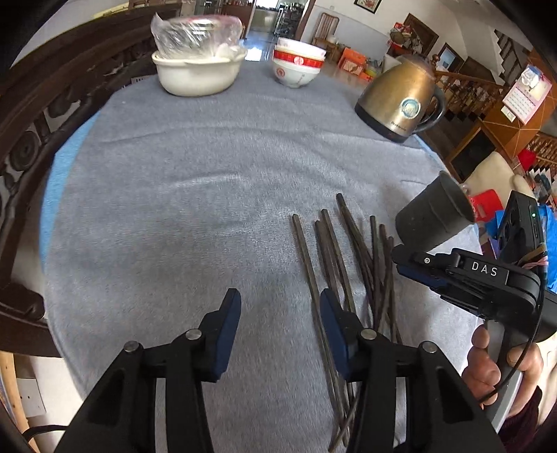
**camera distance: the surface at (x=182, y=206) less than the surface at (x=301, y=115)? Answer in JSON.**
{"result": true}

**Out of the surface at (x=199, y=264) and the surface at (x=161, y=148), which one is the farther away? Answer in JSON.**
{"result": "surface at (x=161, y=148)"}

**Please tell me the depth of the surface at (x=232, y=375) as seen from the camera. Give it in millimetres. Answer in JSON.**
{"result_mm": 144}

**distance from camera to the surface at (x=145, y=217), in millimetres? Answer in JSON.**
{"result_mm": 188}

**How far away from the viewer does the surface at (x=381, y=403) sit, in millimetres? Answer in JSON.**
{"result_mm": 43}

